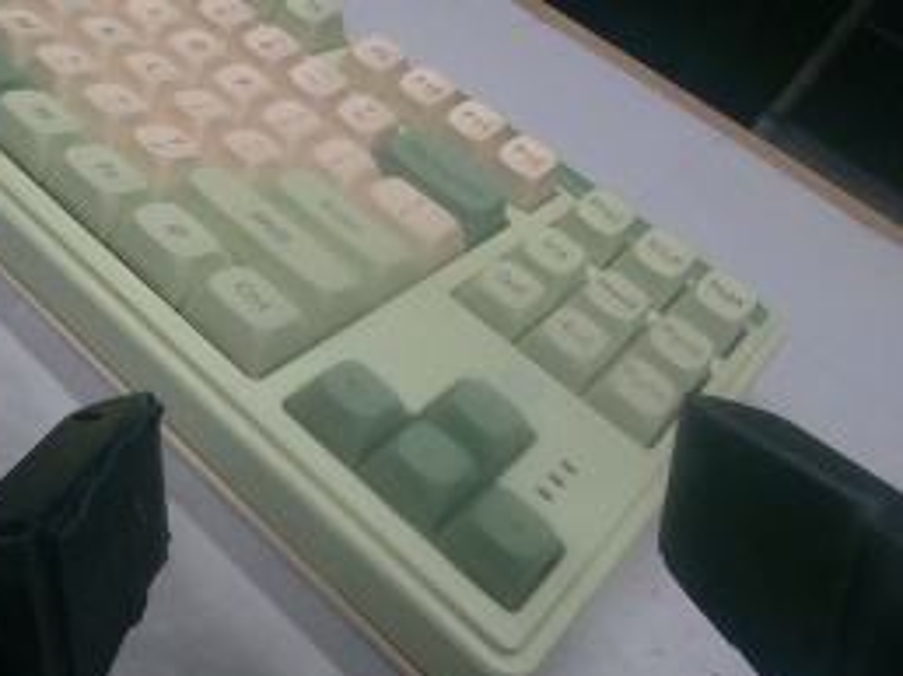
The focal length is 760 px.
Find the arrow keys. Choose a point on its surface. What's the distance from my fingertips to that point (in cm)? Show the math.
Where the fingertips would meet: pixel (415, 464), depth ≈ 11.2 cm
Arrow keys: pixel (428, 464), depth ≈ 13.9 cm
Ahead = object depth − fingertip depth = 13.9 − 11.2 = 2.7 cm
Right of the fingertips ≈ 0.5 cm
Down from the fingertips ≈ 0.2 cm
Straight-line distance = √(ahead² + right² + down²) = √(2.7² + 0.5² + 0.2²) = 2.8 cm
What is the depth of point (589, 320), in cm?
17.9
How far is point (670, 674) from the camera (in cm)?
16.3
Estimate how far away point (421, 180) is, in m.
0.20
